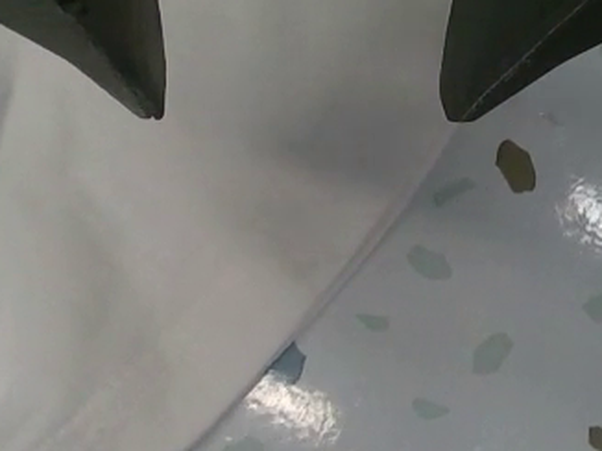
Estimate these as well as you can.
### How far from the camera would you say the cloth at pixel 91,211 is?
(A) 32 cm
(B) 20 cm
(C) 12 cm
B

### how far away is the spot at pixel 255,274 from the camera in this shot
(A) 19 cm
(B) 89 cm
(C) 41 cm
A

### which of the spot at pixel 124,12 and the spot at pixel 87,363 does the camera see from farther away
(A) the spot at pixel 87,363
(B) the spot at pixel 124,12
A

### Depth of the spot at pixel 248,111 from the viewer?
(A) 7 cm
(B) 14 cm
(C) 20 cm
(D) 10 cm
C

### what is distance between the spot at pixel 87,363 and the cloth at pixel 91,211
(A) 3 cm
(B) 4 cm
B

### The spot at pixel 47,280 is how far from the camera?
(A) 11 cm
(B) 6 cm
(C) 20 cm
C

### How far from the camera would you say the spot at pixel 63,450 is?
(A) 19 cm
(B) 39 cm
A

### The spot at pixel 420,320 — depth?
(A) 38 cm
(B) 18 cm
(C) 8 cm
B

